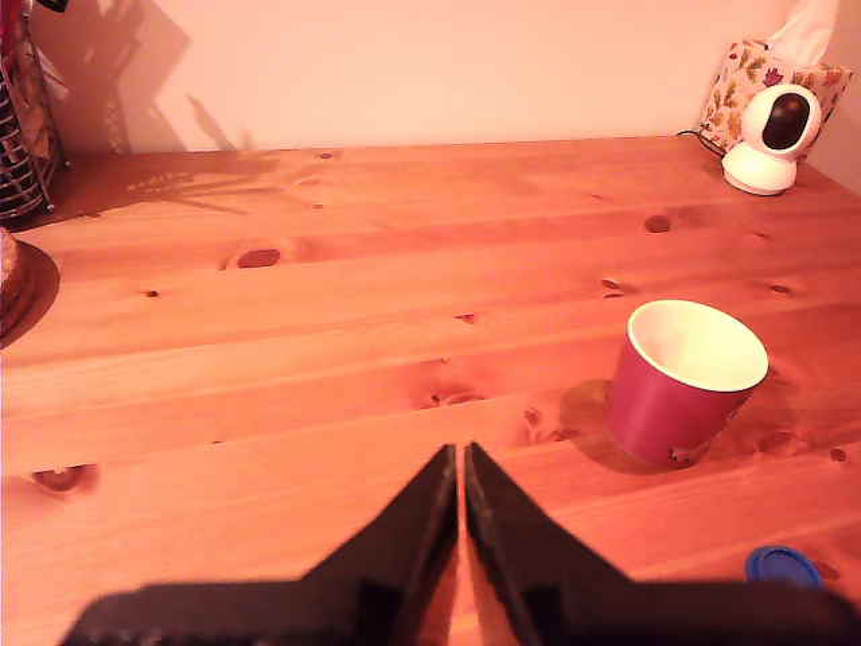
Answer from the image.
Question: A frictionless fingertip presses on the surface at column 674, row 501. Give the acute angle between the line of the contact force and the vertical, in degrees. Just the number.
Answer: 0

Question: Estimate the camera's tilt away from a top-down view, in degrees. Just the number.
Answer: 52

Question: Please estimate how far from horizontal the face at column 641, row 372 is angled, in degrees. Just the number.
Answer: 86

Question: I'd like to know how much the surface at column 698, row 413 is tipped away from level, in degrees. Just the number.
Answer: 85

